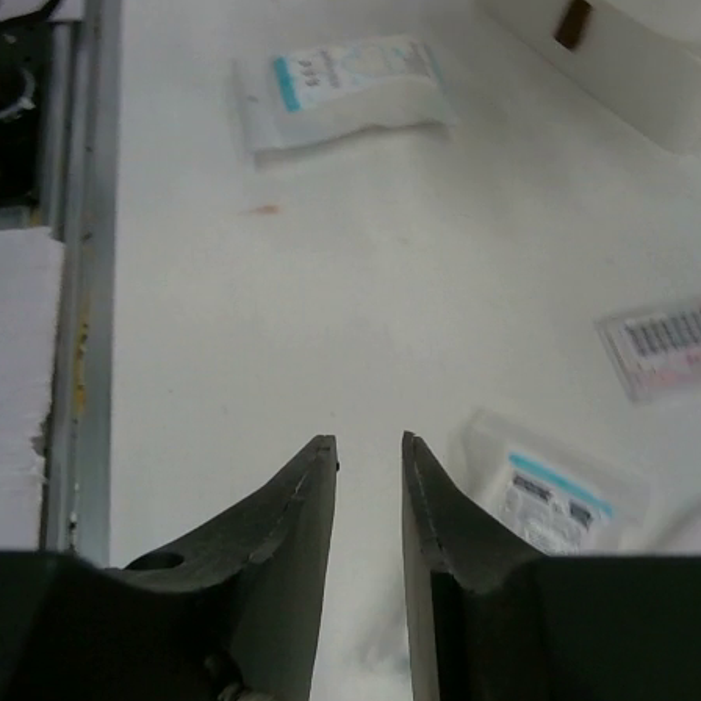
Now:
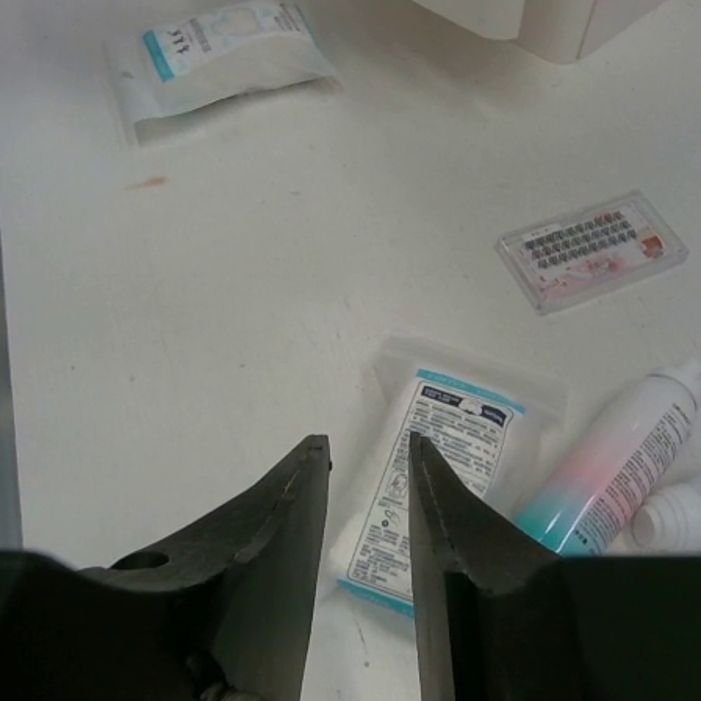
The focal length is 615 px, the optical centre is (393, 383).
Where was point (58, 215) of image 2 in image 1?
[171, 231]
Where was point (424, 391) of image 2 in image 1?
[515, 481]
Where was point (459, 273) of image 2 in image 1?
[556, 349]
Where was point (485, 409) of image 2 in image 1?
[573, 507]
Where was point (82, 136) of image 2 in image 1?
[201, 153]
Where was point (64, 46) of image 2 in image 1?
[194, 56]
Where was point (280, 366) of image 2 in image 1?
[370, 421]
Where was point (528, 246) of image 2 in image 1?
[629, 330]
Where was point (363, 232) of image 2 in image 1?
[466, 292]
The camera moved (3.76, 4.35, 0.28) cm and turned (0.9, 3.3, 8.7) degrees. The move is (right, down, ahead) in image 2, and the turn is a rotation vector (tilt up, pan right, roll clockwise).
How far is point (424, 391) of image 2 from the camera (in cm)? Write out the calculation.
In image 1: (515, 481)
Lens distortion: small
Without the rotation = (515, 481) rotated by (-0.9, -3.3, -8.7) degrees = (493, 473)
Shift in y = 473 - 391 = 82 px
Pixels from centre = 473 - 383 = 90 px
Depth = (focal length * move down - pixels from centre * move ahead) / shift = (615 * 4.35 - 90 * 0.28) / 82 = (2675.25 - 25.2) / 82 = 2650.05 / 82 = 32.3 cm
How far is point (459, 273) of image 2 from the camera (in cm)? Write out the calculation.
In image 1: (556, 349)
Lens distortion: small
Without the rotation = (556, 349) rotated by (-0.9, -3.3, -8.7) degrees = (512, 338)
Shift in y = 338 - 273 = 65 px
Pixels from centre = 338 - 383 = -45 px
Depth = (focal length * move down - pixels from centre * move ahead) / shift = (615 * 4.35 - (-45) * 0.28) / 65 = (2675.25 - (-12.6)) / 65 = 2687.85 / 65 = 41.4 cm
